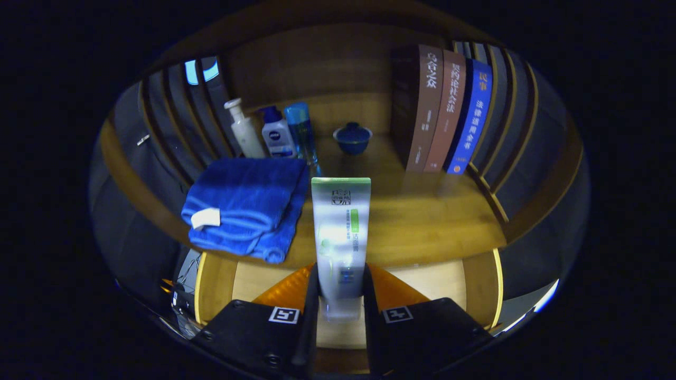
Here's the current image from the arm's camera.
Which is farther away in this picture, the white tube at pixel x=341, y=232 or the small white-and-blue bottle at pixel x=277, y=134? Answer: the small white-and-blue bottle
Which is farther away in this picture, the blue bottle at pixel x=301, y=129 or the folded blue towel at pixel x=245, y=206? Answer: the blue bottle
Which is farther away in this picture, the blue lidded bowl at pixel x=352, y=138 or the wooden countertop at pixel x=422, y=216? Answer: the blue lidded bowl
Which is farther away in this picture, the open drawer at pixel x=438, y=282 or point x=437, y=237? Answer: the open drawer at pixel x=438, y=282
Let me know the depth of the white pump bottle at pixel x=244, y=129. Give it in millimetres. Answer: 266 mm
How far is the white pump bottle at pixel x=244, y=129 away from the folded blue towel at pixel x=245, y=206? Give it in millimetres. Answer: 186 mm
